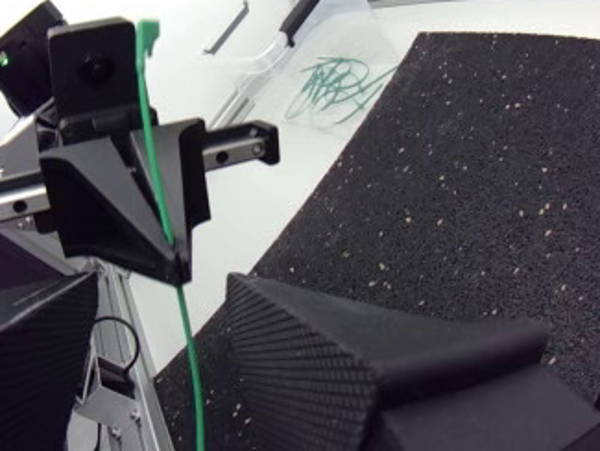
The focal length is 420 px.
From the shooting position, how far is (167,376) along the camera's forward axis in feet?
1.638

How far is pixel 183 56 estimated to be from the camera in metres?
0.743

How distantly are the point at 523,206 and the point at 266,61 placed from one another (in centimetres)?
29.1

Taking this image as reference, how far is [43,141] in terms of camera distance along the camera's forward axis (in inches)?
8.76

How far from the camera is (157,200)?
133 mm

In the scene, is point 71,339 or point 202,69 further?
point 202,69

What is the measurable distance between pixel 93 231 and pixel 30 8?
67.8 centimetres

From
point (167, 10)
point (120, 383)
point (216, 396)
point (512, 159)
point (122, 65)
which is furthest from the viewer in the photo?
point (167, 10)

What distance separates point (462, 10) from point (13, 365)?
0.619 metres

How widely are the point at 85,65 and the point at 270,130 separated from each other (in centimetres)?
9.8

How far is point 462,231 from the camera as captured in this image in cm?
35.0

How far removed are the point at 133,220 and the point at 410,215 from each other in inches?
12.49

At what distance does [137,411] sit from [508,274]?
423 millimetres

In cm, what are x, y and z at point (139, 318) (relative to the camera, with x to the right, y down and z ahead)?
(-25.9, 16.1, 65.3)

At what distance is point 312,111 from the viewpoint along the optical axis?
634 millimetres

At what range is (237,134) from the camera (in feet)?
0.695

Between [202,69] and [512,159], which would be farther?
[202,69]

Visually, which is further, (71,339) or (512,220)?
(512,220)

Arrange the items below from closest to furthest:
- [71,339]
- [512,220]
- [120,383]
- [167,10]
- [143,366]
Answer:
[71,339] < [512,220] < [120,383] < [143,366] < [167,10]

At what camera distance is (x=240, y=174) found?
69.7 cm

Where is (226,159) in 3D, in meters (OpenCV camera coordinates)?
(-0.037, -0.033, 0.206)

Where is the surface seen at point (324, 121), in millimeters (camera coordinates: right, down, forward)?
(39, -149, 601)

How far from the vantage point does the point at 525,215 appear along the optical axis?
312 mm
